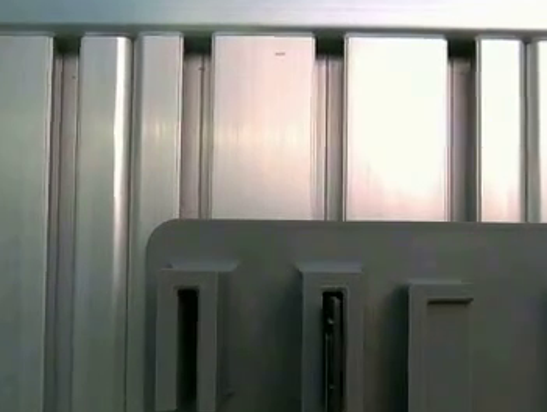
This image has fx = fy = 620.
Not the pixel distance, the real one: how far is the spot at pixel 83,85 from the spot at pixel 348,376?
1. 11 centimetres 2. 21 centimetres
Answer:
1.
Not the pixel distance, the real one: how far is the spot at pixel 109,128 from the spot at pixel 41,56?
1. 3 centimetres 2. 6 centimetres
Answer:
1.
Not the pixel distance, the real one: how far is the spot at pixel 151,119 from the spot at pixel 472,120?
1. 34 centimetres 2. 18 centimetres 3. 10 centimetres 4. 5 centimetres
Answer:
3.
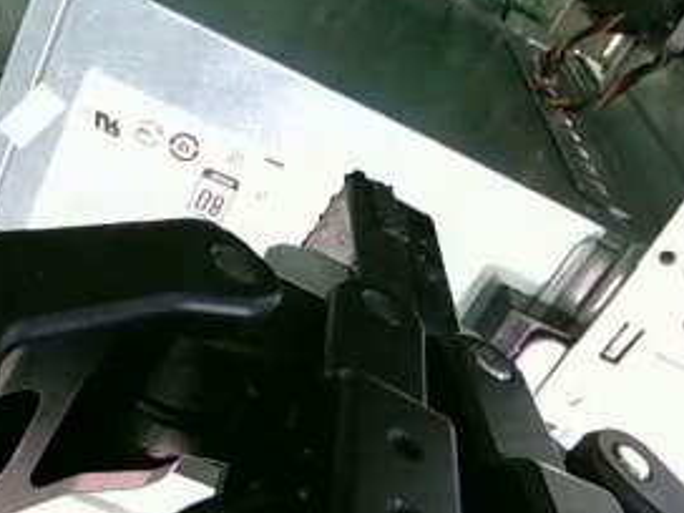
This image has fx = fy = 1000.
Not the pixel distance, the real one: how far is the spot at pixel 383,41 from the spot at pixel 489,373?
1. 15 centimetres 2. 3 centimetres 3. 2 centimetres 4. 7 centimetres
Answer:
1.
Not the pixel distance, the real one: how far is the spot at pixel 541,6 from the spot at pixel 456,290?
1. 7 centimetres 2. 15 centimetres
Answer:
2.
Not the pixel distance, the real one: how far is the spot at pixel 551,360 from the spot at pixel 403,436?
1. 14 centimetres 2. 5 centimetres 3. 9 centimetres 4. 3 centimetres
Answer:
1.
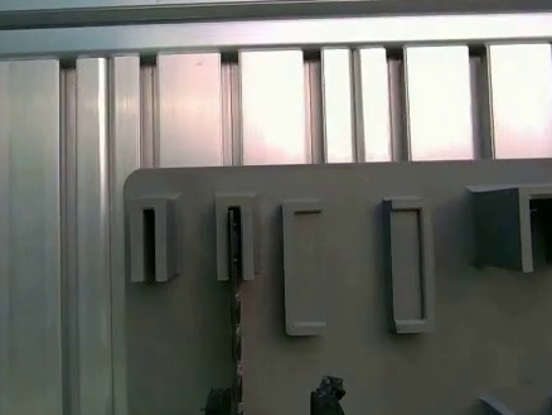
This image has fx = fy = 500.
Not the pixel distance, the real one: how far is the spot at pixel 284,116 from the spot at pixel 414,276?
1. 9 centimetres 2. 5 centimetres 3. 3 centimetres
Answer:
1.
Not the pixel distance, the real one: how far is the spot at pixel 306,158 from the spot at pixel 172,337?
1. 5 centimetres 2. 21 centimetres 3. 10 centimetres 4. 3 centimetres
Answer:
3.
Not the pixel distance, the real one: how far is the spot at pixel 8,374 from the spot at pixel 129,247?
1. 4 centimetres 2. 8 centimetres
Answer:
2.
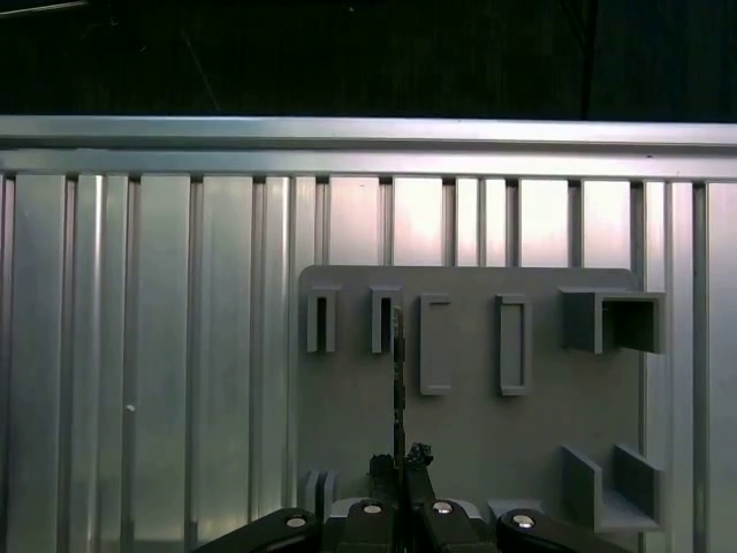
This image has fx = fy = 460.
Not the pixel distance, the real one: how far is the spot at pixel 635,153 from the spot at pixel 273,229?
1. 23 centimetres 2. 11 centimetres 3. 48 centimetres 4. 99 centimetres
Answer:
1.
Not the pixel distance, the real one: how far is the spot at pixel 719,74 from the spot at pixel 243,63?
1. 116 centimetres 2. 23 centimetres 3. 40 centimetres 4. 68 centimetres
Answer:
1.
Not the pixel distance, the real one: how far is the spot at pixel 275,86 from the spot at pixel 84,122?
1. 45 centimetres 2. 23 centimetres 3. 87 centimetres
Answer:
3.
